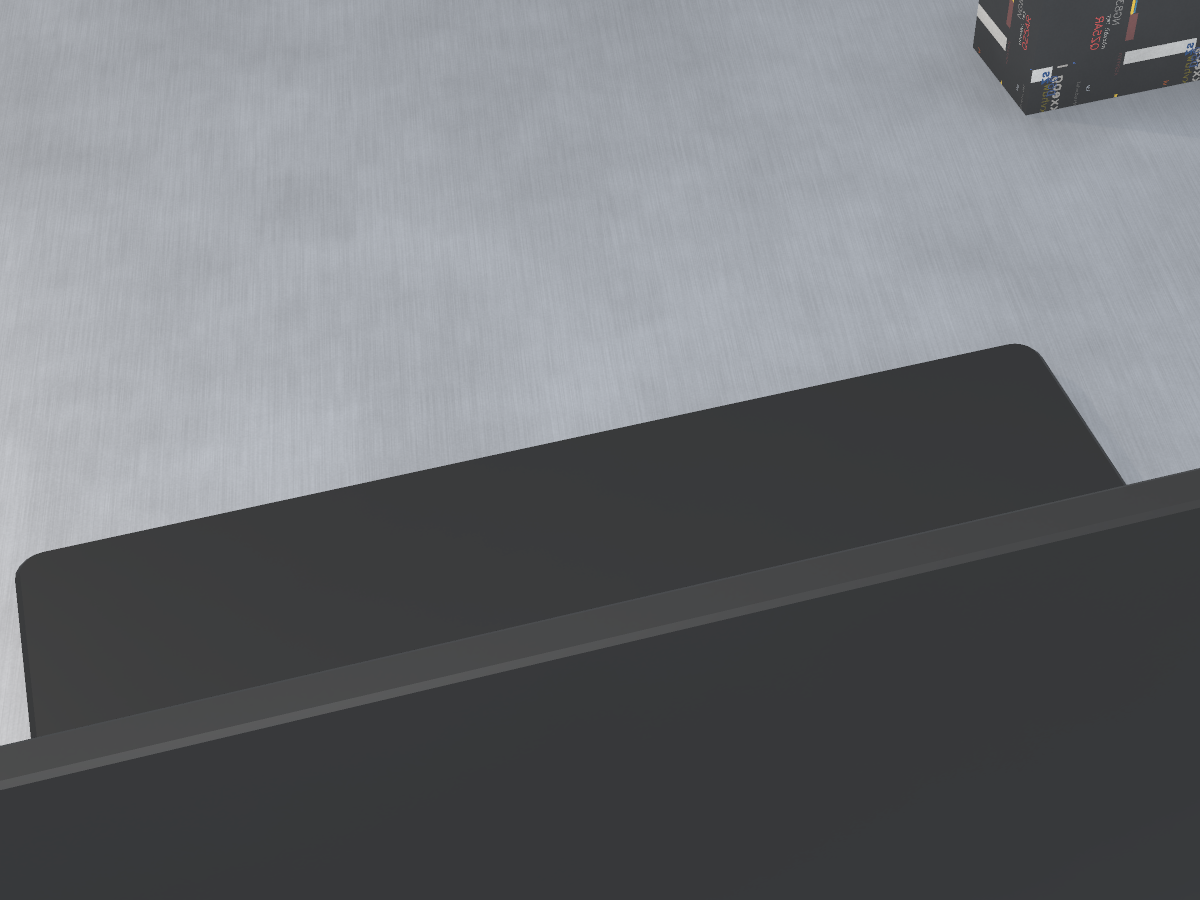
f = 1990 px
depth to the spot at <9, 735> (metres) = 0.584
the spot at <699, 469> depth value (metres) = 0.638
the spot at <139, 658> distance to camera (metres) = 0.588
